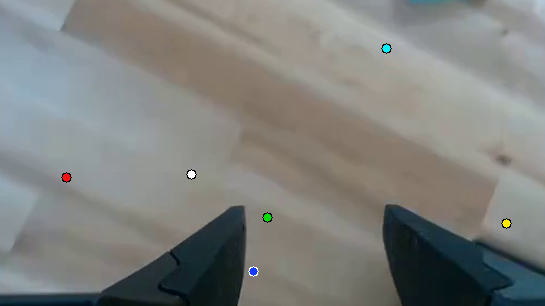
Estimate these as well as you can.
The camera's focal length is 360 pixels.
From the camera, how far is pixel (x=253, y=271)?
8.5 inches.
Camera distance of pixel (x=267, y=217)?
8.6 inches.
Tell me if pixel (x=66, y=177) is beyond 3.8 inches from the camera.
Yes.
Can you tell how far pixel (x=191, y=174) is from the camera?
8.4 inches.
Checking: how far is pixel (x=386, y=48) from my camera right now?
9.2 inches.
